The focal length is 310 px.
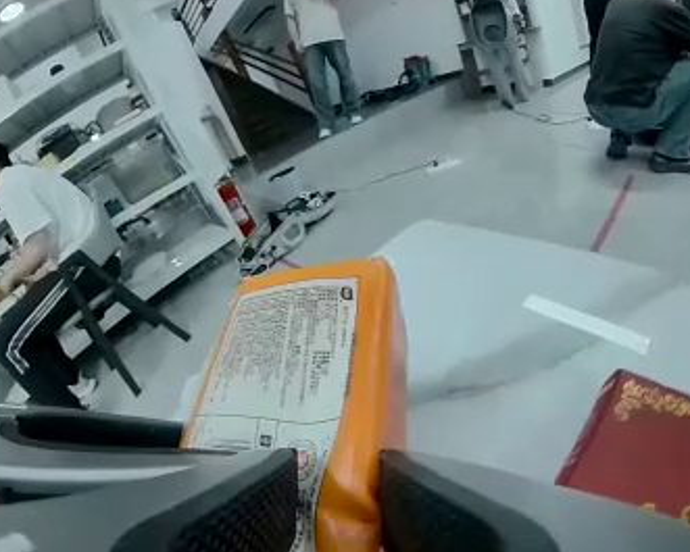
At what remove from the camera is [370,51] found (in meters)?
4.343

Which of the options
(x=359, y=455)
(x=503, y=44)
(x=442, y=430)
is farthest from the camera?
(x=503, y=44)

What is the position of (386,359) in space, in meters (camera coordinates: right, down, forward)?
(0.016, 0.032, 0.118)

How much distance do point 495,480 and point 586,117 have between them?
8.910 feet

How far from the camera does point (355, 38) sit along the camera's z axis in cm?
434.1

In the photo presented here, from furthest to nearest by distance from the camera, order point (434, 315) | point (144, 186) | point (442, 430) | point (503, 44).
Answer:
point (503, 44)
point (144, 186)
point (434, 315)
point (442, 430)

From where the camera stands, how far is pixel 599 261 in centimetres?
30.2

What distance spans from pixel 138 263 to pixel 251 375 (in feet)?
7.083

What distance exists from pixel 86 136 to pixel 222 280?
1225 millimetres

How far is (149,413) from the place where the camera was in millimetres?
1046

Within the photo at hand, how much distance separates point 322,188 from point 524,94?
221.3cm

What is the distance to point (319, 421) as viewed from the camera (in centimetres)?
10.7

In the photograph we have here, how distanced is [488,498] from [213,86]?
179.60 inches

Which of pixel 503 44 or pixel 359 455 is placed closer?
pixel 359 455

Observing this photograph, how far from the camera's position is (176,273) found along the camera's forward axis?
5.788 ft

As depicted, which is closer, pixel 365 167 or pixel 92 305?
pixel 92 305

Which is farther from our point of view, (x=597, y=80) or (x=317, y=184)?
(x=317, y=184)

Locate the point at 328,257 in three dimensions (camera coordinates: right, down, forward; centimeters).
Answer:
(-7.8, -8.8, 148.3)

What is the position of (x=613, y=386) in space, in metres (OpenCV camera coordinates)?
(0.170, 0.067, 0.157)

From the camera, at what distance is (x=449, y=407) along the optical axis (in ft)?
0.805

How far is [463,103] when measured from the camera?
3423mm

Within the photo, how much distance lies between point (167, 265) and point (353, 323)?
2044 millimetres

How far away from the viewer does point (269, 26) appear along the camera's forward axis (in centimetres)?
480.2
